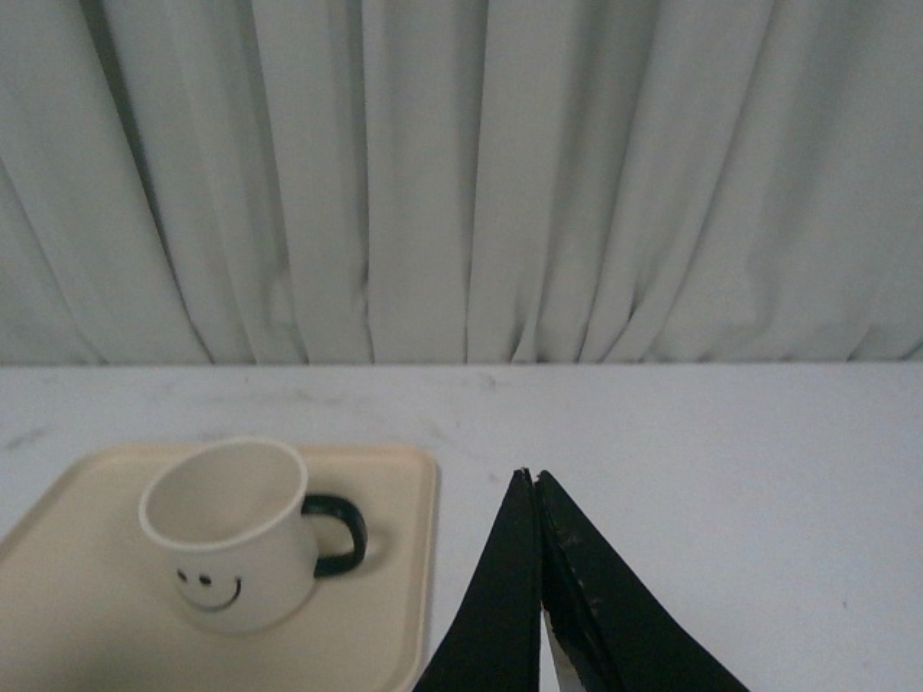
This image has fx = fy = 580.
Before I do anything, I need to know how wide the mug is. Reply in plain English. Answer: Close to 89mm.
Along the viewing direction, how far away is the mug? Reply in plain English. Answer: Close to 391mm.
